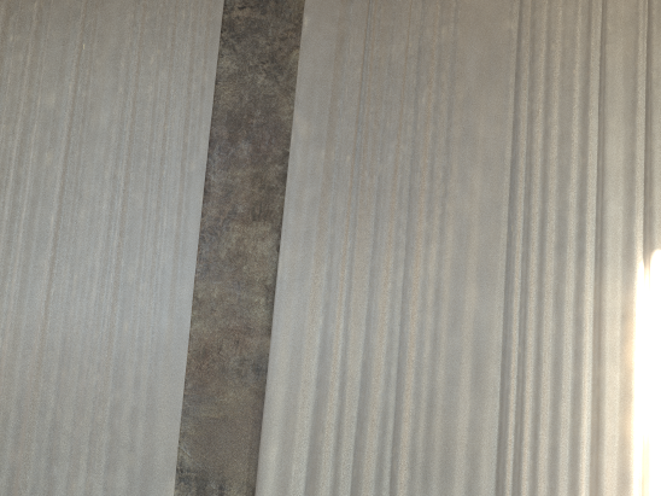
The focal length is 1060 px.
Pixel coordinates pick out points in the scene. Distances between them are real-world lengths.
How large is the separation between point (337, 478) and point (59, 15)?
627cm

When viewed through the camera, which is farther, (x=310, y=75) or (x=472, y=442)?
(x=310, y=75)

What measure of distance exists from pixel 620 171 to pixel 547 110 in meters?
1.11

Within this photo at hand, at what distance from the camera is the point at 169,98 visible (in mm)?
12403

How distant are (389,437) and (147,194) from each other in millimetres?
3838

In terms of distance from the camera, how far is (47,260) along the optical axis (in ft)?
38.8

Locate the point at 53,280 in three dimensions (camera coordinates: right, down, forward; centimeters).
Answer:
(-306, 37, 1185)

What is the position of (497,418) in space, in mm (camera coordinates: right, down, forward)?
(1818, 1851, 11388)

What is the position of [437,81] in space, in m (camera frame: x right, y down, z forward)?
(1.25, -1.93, 12.44)

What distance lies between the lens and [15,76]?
490 inches

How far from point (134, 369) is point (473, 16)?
568 cm

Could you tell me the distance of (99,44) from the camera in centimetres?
1258

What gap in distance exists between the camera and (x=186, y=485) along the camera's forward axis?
11354 millimetres

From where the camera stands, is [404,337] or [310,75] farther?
[310,75]

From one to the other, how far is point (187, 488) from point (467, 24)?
20.4 feet

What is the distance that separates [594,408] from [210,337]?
430cm

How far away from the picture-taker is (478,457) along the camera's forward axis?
36.8 ft

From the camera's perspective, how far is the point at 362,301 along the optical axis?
1175 cm

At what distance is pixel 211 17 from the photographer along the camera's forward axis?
12.7 meters

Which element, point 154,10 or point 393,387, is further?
point 154,10

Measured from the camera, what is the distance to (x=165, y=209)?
1204 cm
